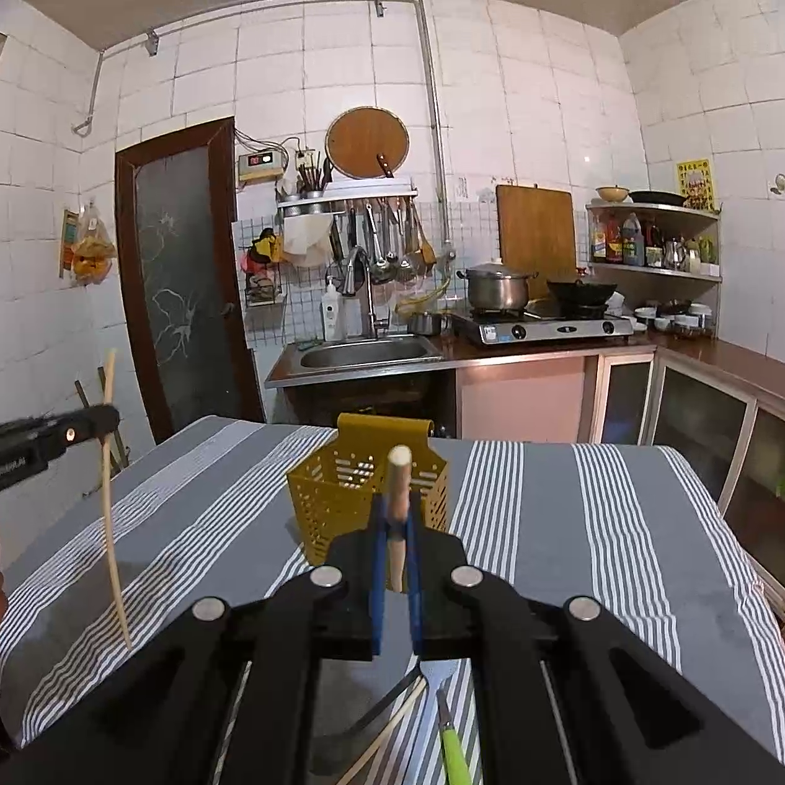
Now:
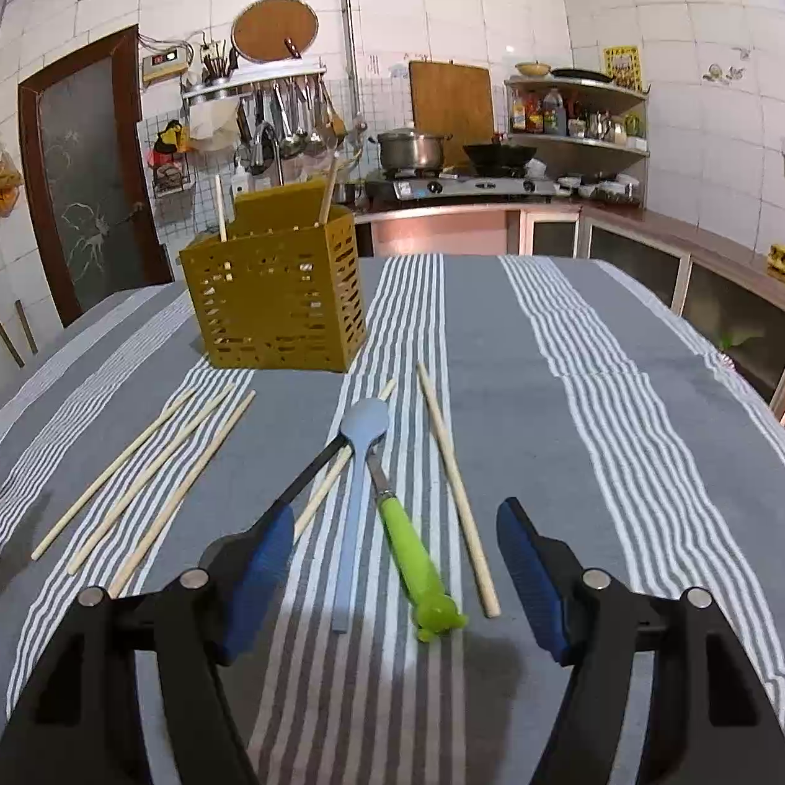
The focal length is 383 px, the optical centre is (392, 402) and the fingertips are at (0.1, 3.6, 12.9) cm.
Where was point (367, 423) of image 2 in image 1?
[440, 667]
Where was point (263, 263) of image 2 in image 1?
[360, 502]
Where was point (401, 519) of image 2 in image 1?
[455, 748]
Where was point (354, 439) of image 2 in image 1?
[428, 675]
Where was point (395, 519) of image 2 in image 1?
[451, 748]
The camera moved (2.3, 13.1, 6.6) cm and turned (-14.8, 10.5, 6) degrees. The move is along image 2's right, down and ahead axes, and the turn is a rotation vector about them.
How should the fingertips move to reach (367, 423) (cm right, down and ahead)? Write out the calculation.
Match in image 1: (440, 667)
Lens distortion: too large to triangulate
Depth ≈ 25.1 cm
Right of the camera = (x − centre x) × depth / focal length = (367 − 392) × 25.1 / 383 = -1.6 cm
Down from the camera = (y − centre y) × depth / focal length = (423 − 402) × 25.1 / 383 = 1.4 cm
Offset = (right, down, depth) − fingertips = (-1.6, 1.4, 25.1) − (0.1, 3.6, 12.9) = (-1.7, -2.2, 12.2) cm
Between the fingers? no
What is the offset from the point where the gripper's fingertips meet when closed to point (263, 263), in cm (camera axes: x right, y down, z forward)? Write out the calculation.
Match in image 1: (360, 502)
Lens distortion: too large to triangulate
Depth ≈ 28.5 cm
Right of the camera ≈ -10.6 cm
Down from the camera ≈ -11.3 cm
Offset = (right, down, depth) − fingertips = (-10.6, -11.3, 28.5) − (0.1, 3.6, 12.9) = (-10.7, -14.9, 15.6) cm
Between the fingers? no
